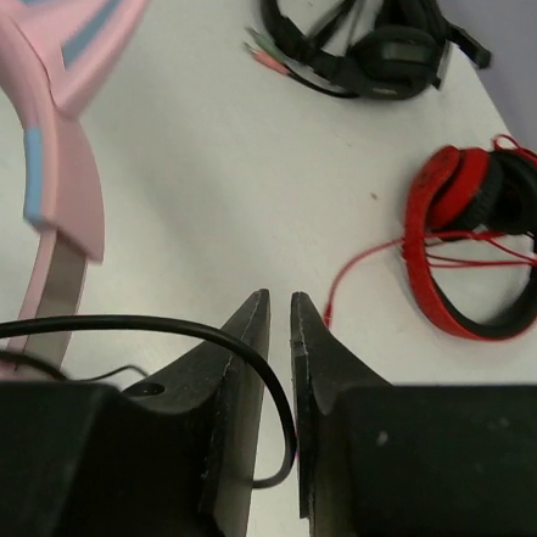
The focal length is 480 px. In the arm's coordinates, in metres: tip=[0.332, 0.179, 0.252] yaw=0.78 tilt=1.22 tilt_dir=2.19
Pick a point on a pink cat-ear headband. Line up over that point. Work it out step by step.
Pink cat-ear headband: at (46, 26)
Going straight down, the gripper lands at: (164, 356)
Offset right in the image ≈ -0.073 m
Offset up in the image ≈ 0.057 m
Image right, in the arm's axes = (cos(yaw), sin(yaw)) = (cos(0.78), sin(0.78)) = (0.711, 0.703)
Image up, in the arm's axes = (-sin(yaw), cos(yaw)) = (-0.703, 0.711)
Move = offset right × image right + offset up × image up = -0.073 × (0.711, 0.703) + 0.057 × (-0.703, 0.711) = (-0.092, -0.011) m
Target = tip + move = (0.332, 0.179) + (-0.092, -0.011) = (0.240, 0.168) m
Distance to move = √((-0.092)² + (-0.011)²) = 0.093 m
Already lined up (within 0.02 m)? 0.093 ≥ 0.02, so no
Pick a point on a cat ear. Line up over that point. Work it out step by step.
Cat ear: at (78, 7)
Going straight down, the gripper lands at: (164, 356)
Offset right in the image ≈ -0.068 m
Offset up in the image ≈ 0.064 m
Image right, in the arm's axes = (cos(yaw), sin(yaw)) = (cos(0.78), sin(0.78)) = (0.711, 0.703)
Image up, in the arm's axes = (-sin(yaw), cos(yaw)) = (-0.703, 0.711)
Move = offset right × image right + offset up × image up = -0.068 × (0.711, 0.703) + 0.064 × (-0.703, 0.711) = (-0.093, -0.002) m
Target = tip + move = (0.332, 0.179) + (-0.093, -0.002) = (0.239, 0.177) m
Distance to move = √((-0.093)² + (-0.002)²) = 0.093 m
Already lined up (within 0.02 m)? 0.093 ≥ 0.02, so no
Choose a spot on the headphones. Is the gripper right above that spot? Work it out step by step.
Headphones: at (465, 190)
Going straight down, the gripper lands at: (164, 356)
Offset right in the image ≈ 0.223 m
Offset up in the image ≈ 0.141 m
Image right, in the arm's axes = (cos(yaw), sin(yaw)) = (cos(0.78), sin(0.78)) = (0.711, 0.703)
Image up, in the arm's axes = (-sin(yaw), cos(yaw)) = (-0.703, 0.711)
Move = offset right × image right + offset up × image up = 0.223 × (0.711, 0.703) + 0.141 × (-0.703, 0.711) = (0.059, 0.257) m
Target = tip + move = (0.332, 0.179) + (0.059, 0.257) = (0.391, 0.436) m
Distance to move = √(0.059² + 0.257²) = 0.264 m
Lined up (within 0.02 m)? 0.264 ≥ 0.02, so no
